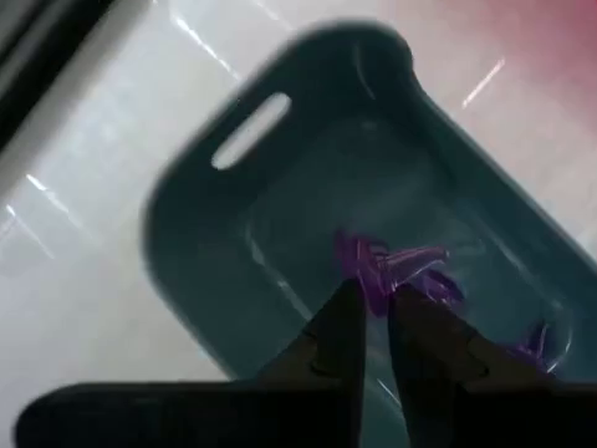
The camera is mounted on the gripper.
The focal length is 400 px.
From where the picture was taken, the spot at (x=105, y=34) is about 20.2 cm away.
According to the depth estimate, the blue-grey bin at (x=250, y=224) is 17.2 cm from the camera.
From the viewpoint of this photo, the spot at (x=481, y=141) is 16.1 cm away.
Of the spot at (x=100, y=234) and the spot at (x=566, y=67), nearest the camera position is the spot at (x=566, y=67).
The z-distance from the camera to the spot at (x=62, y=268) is 20.5 cm.
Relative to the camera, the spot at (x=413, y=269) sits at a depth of 16.0 cm.
